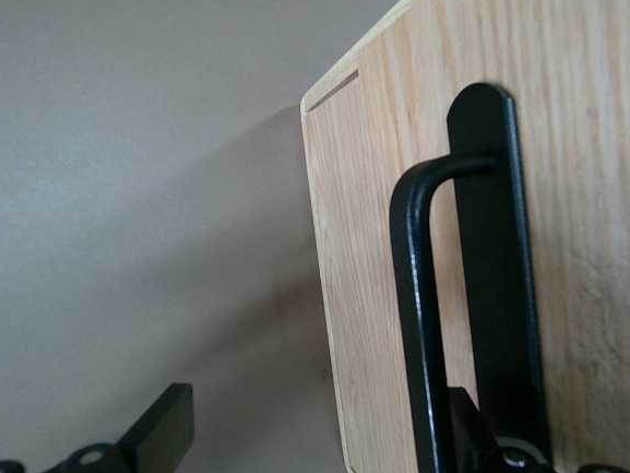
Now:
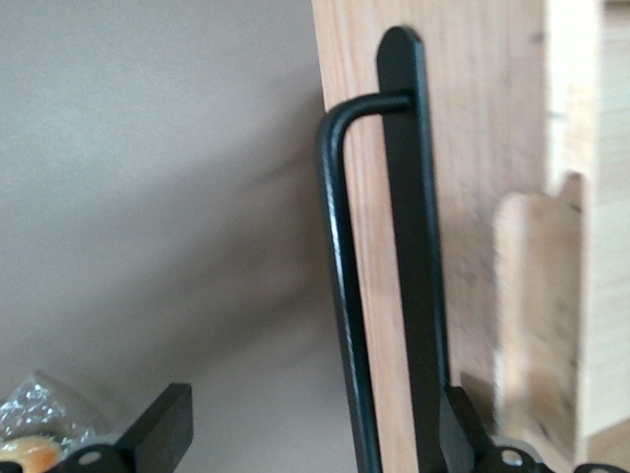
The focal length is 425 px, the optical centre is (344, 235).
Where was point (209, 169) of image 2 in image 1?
[15, 284]
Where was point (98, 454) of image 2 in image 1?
on the gripper
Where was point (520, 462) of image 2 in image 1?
on the gripper
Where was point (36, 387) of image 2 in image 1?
out of view
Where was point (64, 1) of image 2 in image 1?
out of view
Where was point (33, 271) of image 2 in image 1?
out of view
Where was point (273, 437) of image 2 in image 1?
out of view
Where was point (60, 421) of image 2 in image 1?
out of view
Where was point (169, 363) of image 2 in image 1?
out of view
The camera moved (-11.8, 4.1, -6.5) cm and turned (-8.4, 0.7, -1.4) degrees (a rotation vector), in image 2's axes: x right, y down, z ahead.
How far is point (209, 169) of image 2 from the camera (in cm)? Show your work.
In image 1: (15, 284)
Lens distortion: small
With the camera's turn undone = (15, 284) rotated by (8.4, -0.7, 1.4) degrees = (8, 214)
Disparity in x = 8 - 209 = -201 px
Pixels from centre = 8 - 344 = -336 px
Depth = (focal length · move right - pixels from centre · move ahead) / disparity = (425 · (-11.8) - (-336) · (-6.5)) / (-201) = (-5015 - 2184) / (-201) = -7199 / (-201) = 35.8 cm
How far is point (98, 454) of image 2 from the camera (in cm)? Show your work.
In image 1: it moves with the camera, so can't triangulate
Depth ≈ 10.4 cm
